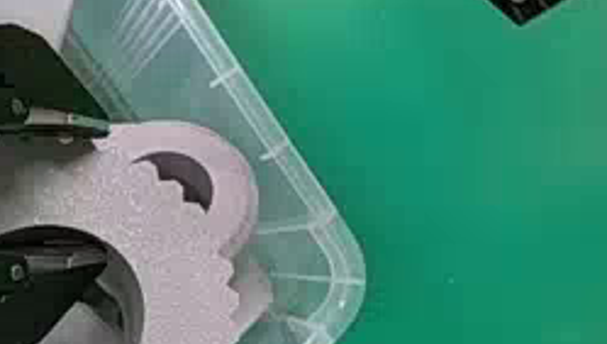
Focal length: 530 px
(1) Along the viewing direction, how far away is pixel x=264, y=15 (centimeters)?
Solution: 48.3 cm
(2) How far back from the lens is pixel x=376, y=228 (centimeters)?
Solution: 50.0 cm
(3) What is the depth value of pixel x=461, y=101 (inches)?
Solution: 22.9 in
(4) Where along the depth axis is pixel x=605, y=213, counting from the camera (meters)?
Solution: 0.675 m
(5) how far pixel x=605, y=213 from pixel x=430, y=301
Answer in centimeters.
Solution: 32.4 cm
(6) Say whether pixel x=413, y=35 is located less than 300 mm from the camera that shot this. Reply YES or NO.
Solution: NO
